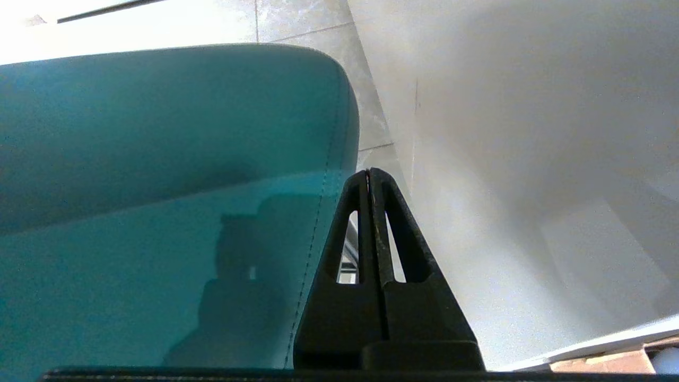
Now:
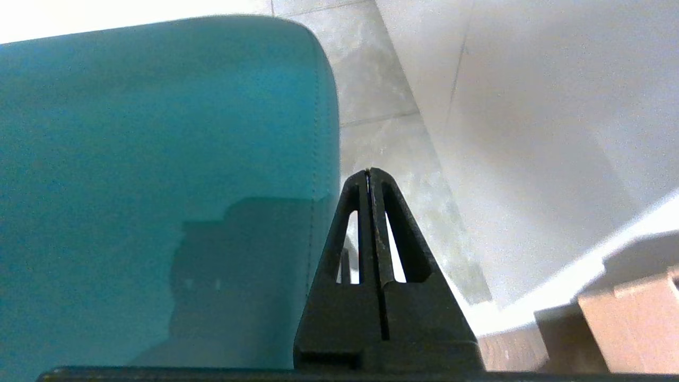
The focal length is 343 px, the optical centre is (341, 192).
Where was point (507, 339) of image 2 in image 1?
out of view
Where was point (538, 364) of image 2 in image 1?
out of view
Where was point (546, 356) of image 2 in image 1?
out of view
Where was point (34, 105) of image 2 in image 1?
out of view
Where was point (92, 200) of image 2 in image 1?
out of view
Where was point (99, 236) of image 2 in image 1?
out of view
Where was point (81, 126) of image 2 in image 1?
out of view
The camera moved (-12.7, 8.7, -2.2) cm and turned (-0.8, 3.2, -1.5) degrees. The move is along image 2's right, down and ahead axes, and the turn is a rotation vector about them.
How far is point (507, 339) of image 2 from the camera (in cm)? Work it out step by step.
In image 1: out of view, so can't triangulate
Estimated depth ≈ 66.9 cm
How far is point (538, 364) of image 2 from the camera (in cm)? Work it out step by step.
In image 1: out of view, so can't triangulate
Estimated depth ≈ 63.9 cm
